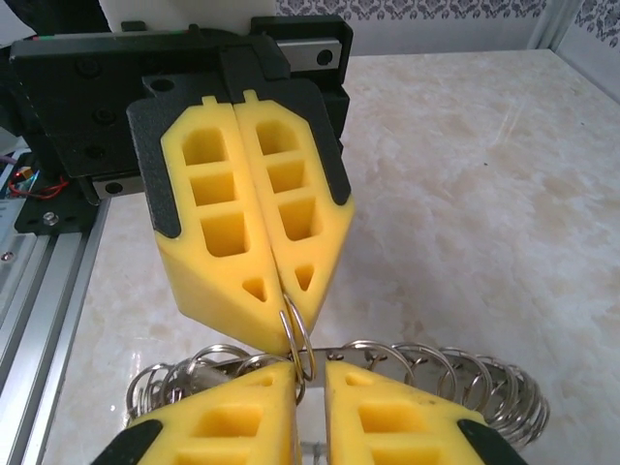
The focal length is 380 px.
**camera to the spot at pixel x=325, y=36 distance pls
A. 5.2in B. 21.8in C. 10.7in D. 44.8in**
A

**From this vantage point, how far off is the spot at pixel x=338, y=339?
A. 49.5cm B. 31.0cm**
B

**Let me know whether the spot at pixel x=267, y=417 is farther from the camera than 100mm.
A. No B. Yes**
A

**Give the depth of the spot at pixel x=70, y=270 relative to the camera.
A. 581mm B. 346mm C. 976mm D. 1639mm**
B

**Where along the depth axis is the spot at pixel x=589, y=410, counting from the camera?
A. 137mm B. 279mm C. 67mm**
B

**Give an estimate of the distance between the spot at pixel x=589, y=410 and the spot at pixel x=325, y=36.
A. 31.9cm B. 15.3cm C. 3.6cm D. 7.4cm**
A

